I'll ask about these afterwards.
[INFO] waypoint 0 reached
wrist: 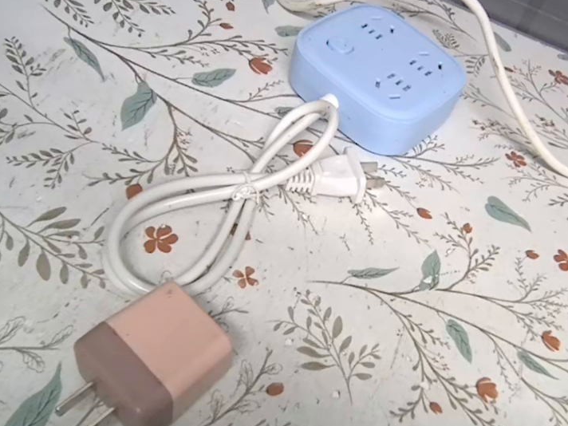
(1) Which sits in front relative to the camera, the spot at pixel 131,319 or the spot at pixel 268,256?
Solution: spot at pixel 131,319
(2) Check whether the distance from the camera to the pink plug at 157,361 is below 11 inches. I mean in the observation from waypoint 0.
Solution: yes
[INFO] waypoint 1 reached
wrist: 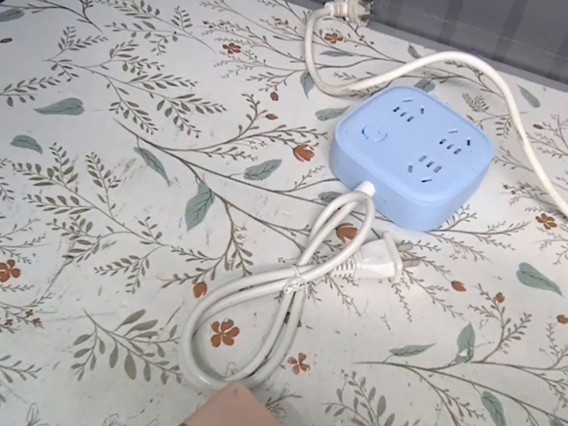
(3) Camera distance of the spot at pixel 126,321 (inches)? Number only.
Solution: 12.1
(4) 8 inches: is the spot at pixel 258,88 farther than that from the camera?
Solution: yes
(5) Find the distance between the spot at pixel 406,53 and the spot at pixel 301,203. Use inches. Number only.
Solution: 8.0
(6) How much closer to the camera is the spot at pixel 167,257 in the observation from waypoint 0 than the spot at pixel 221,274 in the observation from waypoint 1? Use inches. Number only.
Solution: 2.5
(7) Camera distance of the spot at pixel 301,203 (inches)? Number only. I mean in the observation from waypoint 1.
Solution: 14.7
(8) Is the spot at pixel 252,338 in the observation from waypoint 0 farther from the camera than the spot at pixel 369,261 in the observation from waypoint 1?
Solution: no
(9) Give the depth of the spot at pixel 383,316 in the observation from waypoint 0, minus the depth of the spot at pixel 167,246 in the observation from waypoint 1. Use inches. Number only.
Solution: -3.0
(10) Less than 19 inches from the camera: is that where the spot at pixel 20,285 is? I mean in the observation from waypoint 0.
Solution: yes
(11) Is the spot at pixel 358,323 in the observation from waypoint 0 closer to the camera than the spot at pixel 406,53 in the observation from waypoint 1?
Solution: yes
